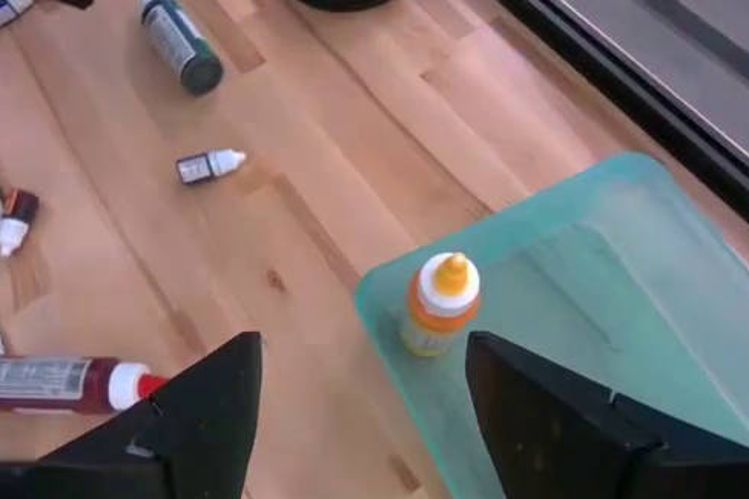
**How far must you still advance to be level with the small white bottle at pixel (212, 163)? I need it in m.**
0.266 m.

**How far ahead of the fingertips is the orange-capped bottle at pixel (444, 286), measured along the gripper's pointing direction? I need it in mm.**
111 mm.

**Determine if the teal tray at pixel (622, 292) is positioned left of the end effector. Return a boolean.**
False

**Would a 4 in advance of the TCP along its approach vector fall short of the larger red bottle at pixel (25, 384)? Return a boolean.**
True

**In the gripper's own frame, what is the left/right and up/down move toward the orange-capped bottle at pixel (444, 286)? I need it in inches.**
Right: 1.6 in; down: 1.1 in.

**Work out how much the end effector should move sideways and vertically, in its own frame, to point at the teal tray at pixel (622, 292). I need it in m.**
Right: 0.177 m; down: 0.066 m.

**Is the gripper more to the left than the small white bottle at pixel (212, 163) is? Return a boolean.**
False

